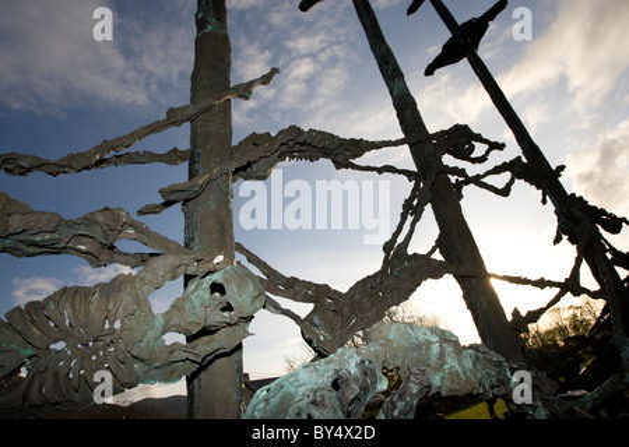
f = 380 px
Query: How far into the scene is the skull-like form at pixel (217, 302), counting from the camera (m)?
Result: 0.84 m.
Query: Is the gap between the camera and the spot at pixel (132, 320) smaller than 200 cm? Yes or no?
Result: Yes.
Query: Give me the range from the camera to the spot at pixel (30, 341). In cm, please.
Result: 75 cm.
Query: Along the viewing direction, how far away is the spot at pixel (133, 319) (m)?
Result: 0.78 m.
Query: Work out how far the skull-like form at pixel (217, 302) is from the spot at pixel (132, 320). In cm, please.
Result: 17 cm.
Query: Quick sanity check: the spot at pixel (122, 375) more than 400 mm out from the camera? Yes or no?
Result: Yes.
